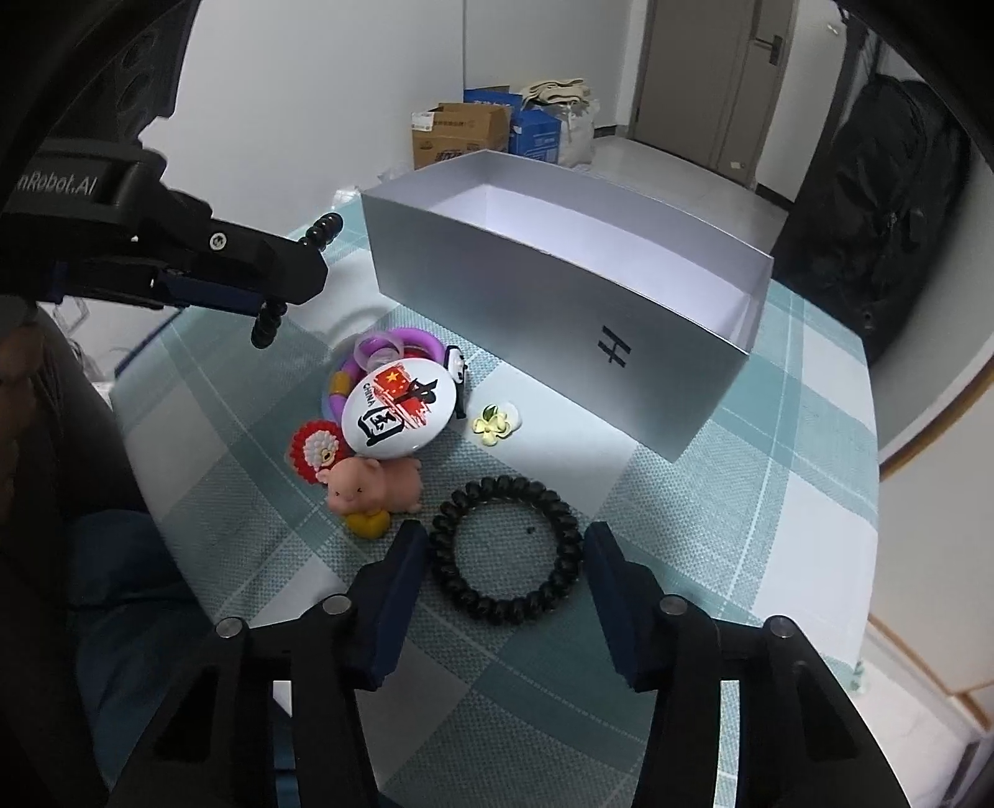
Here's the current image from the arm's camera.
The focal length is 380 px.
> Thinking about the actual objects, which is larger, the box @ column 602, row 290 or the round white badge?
the box
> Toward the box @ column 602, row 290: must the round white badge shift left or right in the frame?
right
